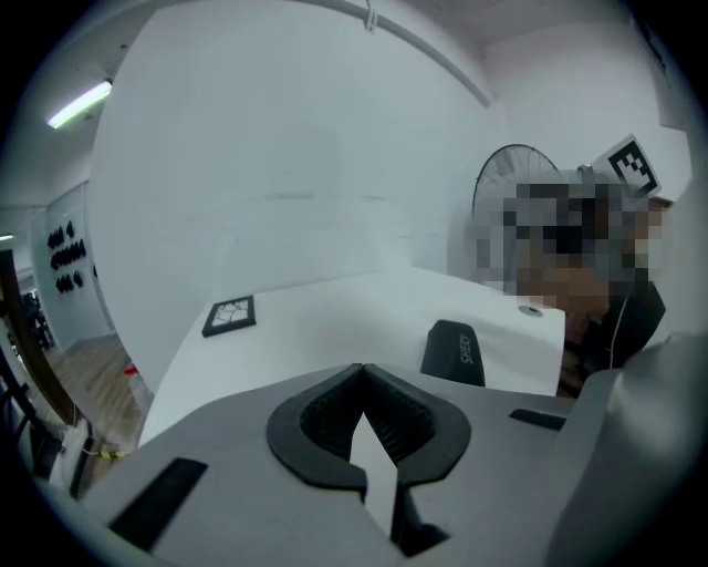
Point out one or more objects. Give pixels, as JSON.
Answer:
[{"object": "case", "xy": [454, 352]}]

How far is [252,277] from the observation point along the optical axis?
45.7 centimetres

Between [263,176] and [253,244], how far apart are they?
203mm

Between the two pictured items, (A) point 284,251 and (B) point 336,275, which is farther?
(B) point 336,275

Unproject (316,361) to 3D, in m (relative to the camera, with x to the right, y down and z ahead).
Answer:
(-0.061, 0.114, 0.225)

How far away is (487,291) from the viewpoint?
43.8 cm

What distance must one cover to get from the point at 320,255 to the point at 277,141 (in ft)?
1.287

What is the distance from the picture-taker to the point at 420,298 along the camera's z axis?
0.421 m

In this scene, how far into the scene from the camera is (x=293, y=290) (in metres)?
0.492

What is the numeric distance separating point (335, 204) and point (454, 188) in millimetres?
734

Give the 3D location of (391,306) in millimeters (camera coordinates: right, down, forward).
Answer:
(75, 55, 386)

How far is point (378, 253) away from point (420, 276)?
0.188 meters

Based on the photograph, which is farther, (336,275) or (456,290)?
(336,275)

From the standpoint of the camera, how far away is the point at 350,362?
223 millimetres

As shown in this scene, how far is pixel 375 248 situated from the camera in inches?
25.46

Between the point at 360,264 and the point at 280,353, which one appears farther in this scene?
the point at 360,264

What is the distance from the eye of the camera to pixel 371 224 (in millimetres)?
611

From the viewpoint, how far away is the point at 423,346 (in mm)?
248
